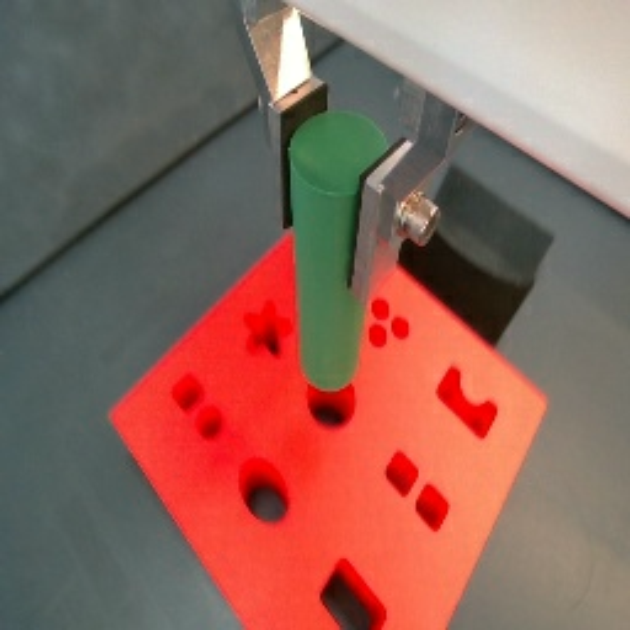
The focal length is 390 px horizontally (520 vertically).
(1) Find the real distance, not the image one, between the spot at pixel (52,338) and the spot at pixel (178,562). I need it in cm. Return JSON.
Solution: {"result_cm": 19.7}
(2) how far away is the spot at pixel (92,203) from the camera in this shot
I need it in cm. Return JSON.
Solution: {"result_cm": 39.9}
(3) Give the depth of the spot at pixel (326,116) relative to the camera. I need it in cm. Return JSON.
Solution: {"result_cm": 13.1}
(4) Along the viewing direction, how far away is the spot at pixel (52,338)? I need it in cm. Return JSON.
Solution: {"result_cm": 34.9}
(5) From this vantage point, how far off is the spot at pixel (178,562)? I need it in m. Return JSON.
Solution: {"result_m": 0.275}
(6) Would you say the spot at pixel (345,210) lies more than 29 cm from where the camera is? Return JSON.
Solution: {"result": false}
